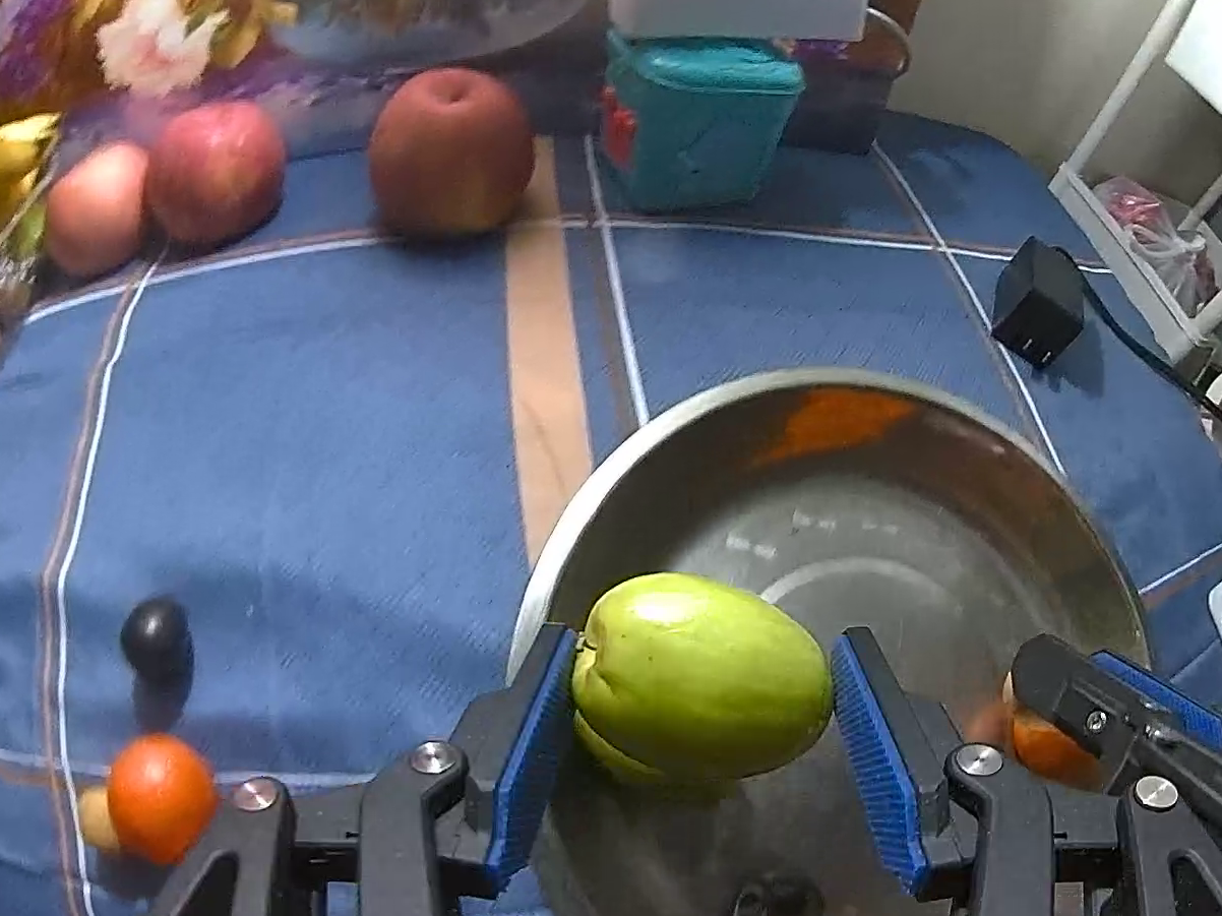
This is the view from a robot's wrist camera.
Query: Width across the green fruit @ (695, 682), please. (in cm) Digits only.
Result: 4.6
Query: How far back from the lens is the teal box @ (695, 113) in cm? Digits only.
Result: 23.4
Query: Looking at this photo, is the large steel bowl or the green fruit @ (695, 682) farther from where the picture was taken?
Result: large steel bowl
